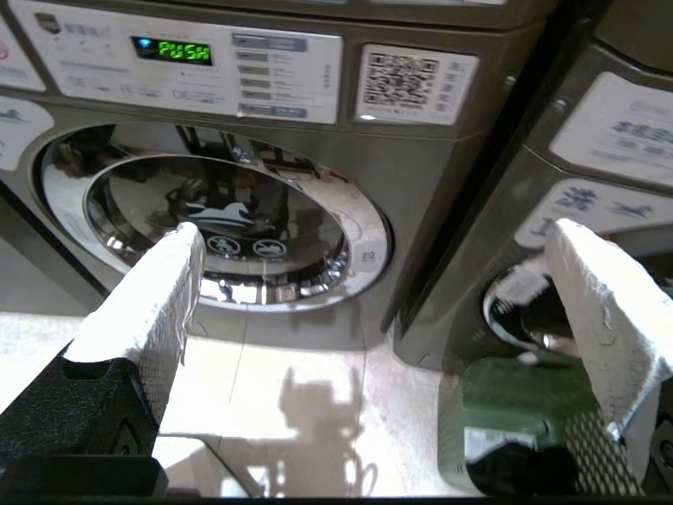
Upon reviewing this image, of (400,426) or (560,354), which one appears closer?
(560,354)

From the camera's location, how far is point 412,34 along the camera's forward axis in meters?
0.382

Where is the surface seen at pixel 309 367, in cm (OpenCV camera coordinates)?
(-7.2, 30.6, 123.5)

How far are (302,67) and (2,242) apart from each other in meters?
0.783

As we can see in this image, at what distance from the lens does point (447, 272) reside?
2.618 ft

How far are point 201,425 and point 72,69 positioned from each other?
94.7 centimetres

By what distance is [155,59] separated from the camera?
42.2 cm

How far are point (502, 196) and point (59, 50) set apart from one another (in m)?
0.502

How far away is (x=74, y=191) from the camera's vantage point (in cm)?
66.8

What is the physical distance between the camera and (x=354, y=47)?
1.306 ft

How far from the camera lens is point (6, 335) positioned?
4.012 ft

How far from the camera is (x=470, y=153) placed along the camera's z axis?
0.539 m

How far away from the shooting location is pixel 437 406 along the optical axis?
121.3 cm

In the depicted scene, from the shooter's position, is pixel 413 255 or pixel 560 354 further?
pixel 560 354

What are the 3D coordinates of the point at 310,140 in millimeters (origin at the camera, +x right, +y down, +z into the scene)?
(-28, -123, 508)

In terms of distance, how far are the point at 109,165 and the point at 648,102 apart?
1.980 feet

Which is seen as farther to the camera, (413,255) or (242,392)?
(242,392)
